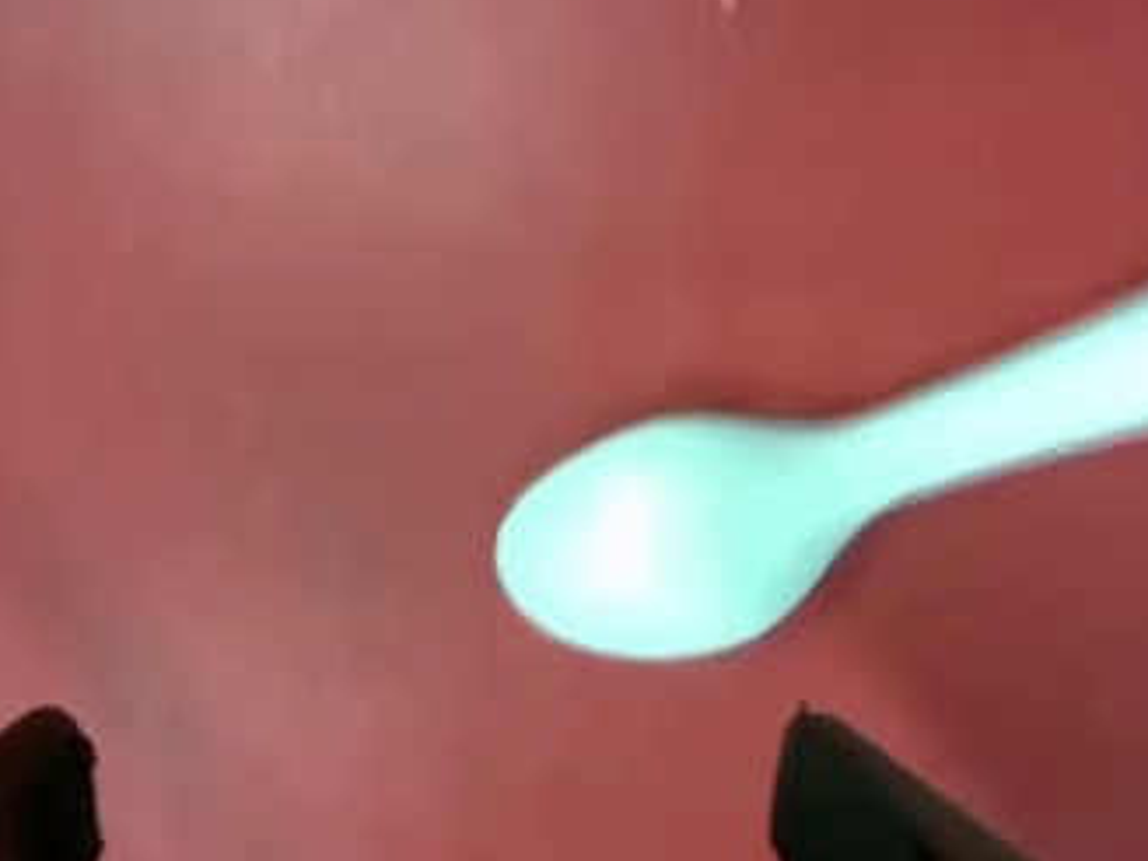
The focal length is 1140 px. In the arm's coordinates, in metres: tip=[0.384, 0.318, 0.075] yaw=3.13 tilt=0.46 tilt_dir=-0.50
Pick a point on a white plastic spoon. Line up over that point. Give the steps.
White plastic spoon: pixel (670, 544)
Spot straight below the gripper: (639, 491)
Offset right in the image: about 0.004 m
Offset up in the image: about -0.008 m
Image right, in the arm's axes = (cos(yaw), sin(yaw)) = (cos(3.13), sin(3.13)) = (-1.000, 0.012)
Image up, in the arm's axes = (-sin(yaw), cos(yaw)) = (-0.012, -1.000)
Move = offset right * image right + offset up * image up = 0.004 * (-1.000, 0.012) + (-0.008) * (-0.012, -1.000) = (-0.004, 0.008) m
Target = tip + move = (0.384, 0.318) + (-0.004, 0.008) = (0.380, 0.326) m
Length of the move = sqrt((-0.004)^2 + 0.008^2) = 0.009 m
Already lined up (within 0.02 m)? 0.009 < 0.02, so yes
